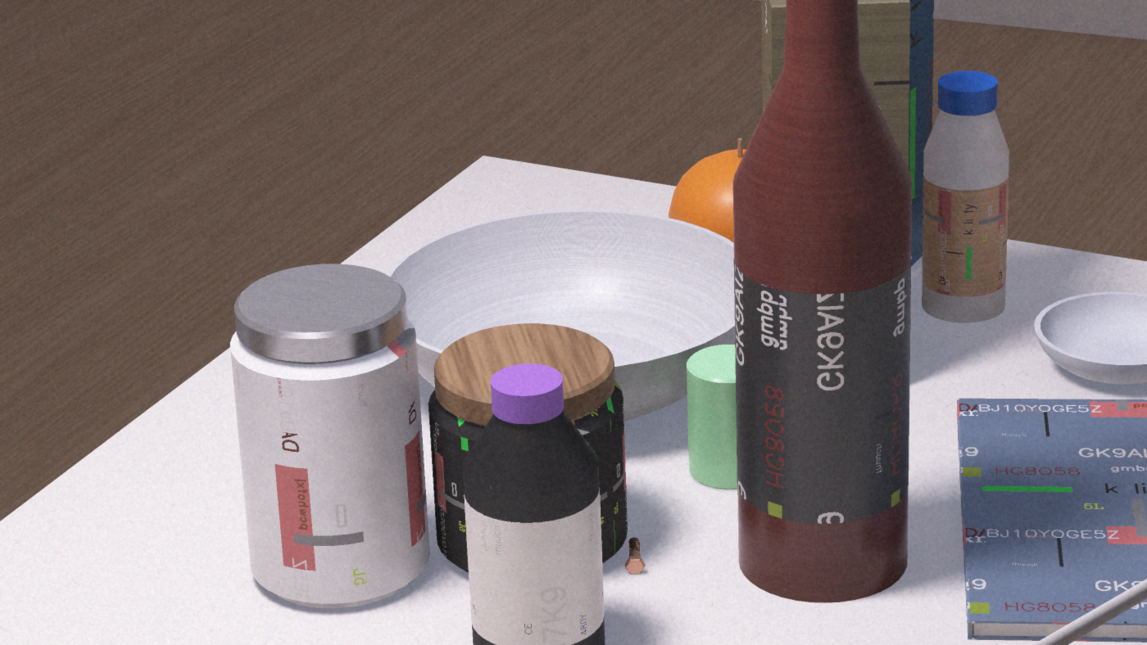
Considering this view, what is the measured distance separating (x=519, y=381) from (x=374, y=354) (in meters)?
0.079

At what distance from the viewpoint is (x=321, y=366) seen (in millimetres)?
1334

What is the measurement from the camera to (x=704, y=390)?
1.455 metres

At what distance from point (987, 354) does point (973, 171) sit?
0.094 m

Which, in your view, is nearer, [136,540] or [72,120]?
[136,540]

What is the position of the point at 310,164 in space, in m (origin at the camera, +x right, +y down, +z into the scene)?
(-0.346, -0.207, 4.108)

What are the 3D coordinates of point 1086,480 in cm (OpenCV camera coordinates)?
(23.8, 7.3, 144.9)

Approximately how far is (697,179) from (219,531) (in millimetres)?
348

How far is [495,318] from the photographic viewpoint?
1618mm

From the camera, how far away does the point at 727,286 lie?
158.8 cm

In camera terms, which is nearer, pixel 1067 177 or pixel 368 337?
pixel 368 337

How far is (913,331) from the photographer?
1.621 meters

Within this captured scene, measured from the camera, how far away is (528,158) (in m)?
4.102

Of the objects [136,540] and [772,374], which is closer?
[772,374]

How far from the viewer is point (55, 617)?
138.9 cm

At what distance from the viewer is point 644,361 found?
1471 millimetres

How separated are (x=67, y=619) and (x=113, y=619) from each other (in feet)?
0.068

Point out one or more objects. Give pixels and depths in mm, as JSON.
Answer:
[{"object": "bolt", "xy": [634, 557], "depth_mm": 1403}, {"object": "bowl", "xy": [582, 287], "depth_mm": 1633}]
